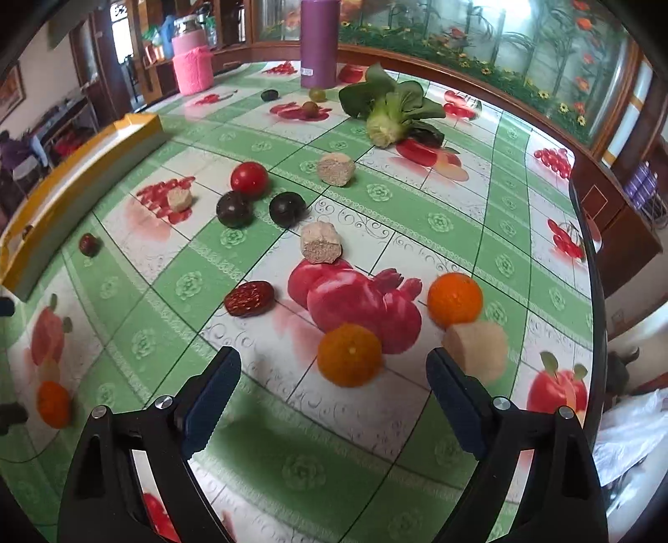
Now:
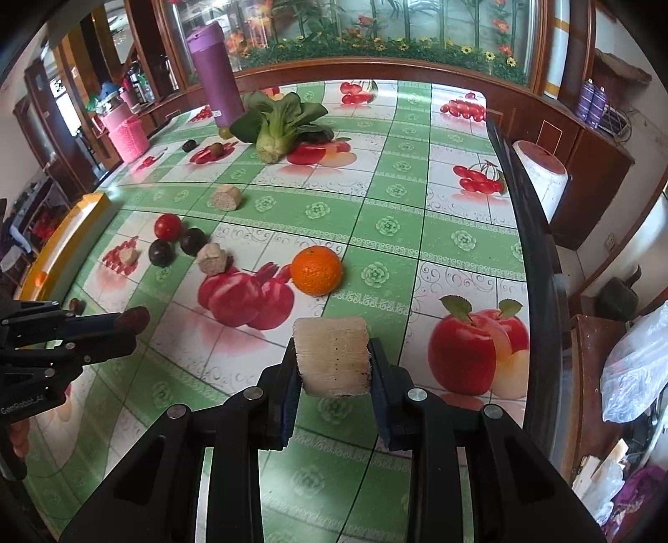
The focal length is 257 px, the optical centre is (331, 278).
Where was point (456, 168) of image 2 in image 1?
[549, 221]
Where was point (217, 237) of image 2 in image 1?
[318, 213]
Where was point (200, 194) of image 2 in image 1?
[289, 152]
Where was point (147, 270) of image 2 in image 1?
[206, 226]
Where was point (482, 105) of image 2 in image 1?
[570, 164]
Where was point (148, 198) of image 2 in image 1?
[213, 136]
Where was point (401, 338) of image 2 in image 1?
[511, 385]
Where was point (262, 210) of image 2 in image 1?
[377, 200]
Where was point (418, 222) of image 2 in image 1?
[527, 269]
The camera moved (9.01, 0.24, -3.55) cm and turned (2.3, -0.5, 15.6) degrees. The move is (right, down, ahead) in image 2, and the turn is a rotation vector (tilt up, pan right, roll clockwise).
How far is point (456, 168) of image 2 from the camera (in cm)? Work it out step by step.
In image 1: (549, 221)
Lens distortion: too large to triangulate
Estimated depth ≈ 25.5 cm
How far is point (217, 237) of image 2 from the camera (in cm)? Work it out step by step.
In image 1: (318, 213)
Lens distortion: too large to triangulate
Estimated depth ≈ 23.0 cm
